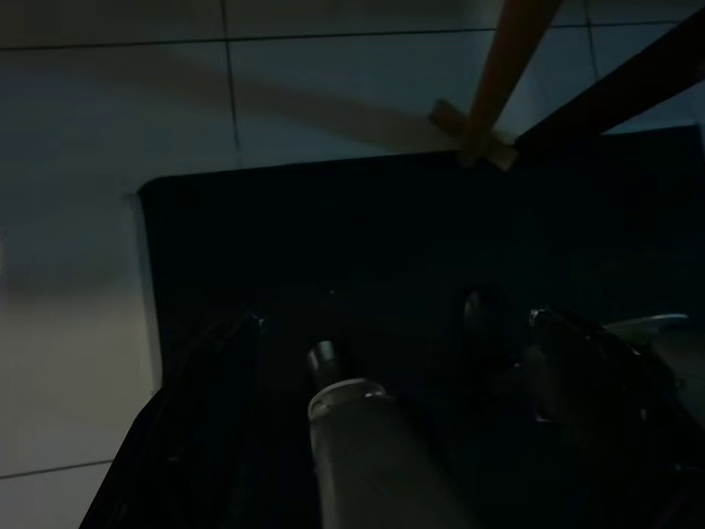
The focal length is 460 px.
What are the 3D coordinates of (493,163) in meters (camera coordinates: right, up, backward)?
(0.211, 0.151, -0.672)

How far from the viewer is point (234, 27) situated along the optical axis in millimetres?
645

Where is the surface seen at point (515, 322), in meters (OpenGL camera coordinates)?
(0.239, -0.085, -0.664)

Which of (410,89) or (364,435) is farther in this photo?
(410,89)

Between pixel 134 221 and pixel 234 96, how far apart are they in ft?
0.73

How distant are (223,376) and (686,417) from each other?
0.08 meters

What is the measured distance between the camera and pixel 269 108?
0.64 m

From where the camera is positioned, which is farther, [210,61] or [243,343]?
[210,61]

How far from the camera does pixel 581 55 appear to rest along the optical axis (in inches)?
27.92

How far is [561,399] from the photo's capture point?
0.10 meters

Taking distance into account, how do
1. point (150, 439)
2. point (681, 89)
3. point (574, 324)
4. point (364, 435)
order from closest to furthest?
point (150, 439) < point (574, 324) < point (364, 435) < point (681, 89)

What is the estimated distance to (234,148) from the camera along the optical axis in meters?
0.64

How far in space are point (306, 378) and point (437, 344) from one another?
190 mm

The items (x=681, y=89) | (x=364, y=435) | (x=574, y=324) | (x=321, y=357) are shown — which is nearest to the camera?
(x=574, y=324)

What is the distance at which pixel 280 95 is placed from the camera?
64.7 cm

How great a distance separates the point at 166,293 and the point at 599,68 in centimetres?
74.5

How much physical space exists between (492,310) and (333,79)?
1.340 feet

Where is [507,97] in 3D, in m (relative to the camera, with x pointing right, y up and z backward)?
(0.167, 0.180, -0.483)

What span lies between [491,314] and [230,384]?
0.61 metres

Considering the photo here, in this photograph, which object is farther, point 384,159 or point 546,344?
point 384,159

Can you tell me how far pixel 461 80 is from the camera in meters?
0.67

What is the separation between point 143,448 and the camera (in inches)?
2.63

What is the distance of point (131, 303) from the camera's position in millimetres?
606
